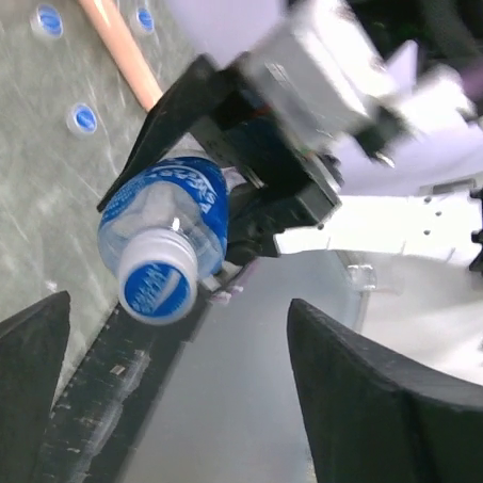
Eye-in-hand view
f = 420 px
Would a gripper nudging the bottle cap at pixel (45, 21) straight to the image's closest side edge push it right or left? left
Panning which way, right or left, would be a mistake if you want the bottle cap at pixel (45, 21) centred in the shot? right
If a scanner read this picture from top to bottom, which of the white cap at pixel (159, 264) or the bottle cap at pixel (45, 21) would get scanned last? the white cap
